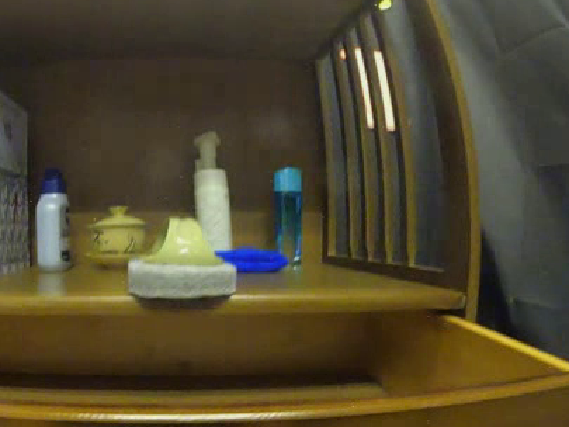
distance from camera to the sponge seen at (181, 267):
291 millimeters
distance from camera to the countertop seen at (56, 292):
308 millimeters
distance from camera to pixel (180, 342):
434 millimeters
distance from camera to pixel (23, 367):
390 millimeters
